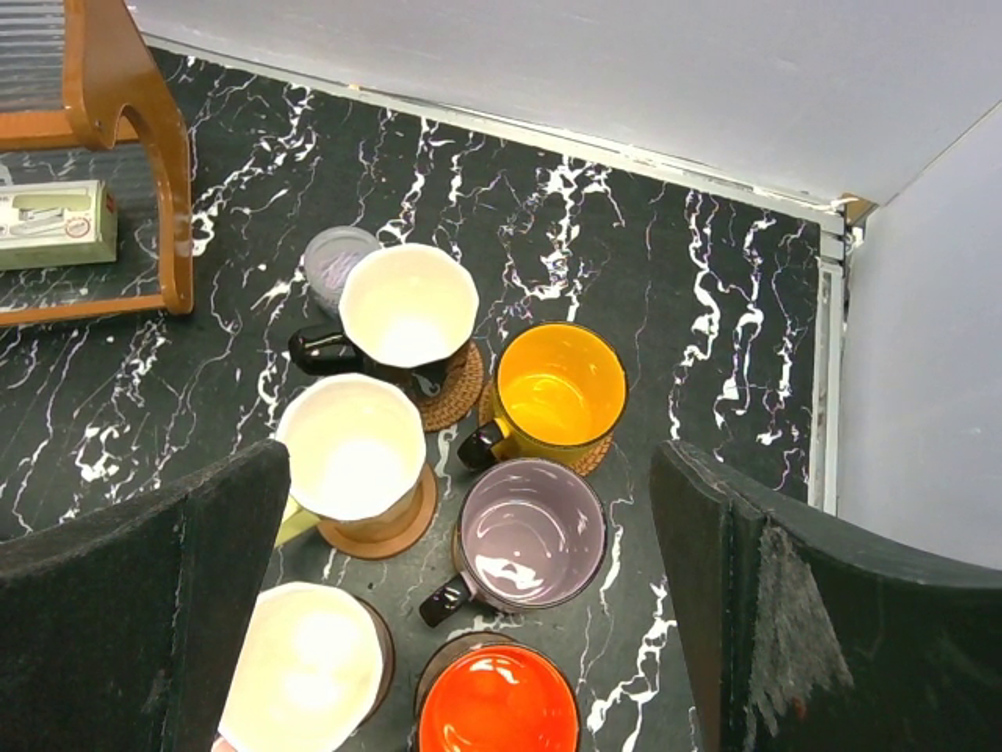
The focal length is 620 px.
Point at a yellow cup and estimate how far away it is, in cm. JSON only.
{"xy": [561, 387], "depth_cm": 47.7}
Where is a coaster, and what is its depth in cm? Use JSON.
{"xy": [381, 549], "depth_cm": 43.1}
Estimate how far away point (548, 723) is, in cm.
33.2
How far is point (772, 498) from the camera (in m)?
0.104
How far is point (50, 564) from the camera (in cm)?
7.0
